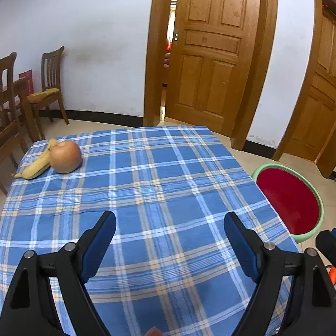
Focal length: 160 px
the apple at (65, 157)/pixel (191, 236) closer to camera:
Pixel (191, 236).
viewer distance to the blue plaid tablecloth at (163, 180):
31.2 cm.
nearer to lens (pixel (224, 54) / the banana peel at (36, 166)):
The banana peel at (36, 166).
